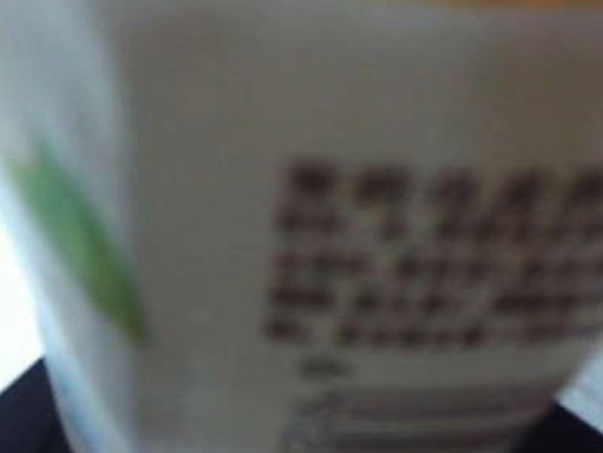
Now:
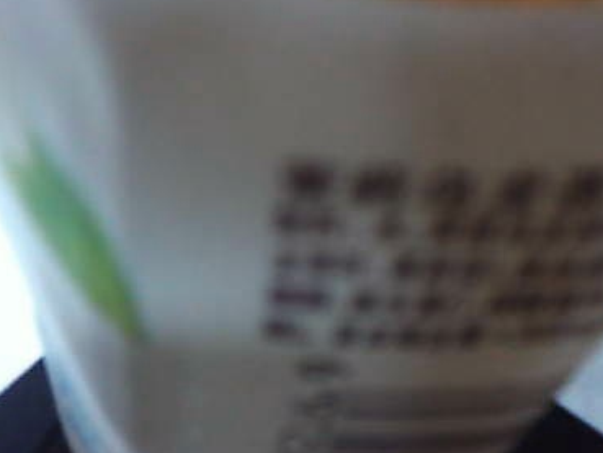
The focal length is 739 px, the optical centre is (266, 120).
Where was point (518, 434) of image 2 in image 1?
on the gripper
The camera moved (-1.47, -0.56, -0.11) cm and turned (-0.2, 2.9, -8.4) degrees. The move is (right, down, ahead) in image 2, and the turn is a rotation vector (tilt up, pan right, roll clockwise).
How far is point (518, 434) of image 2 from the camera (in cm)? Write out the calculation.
Match in image 1: it moves with the camera, so can't triangulate
Depth ≈ 7.6 cm
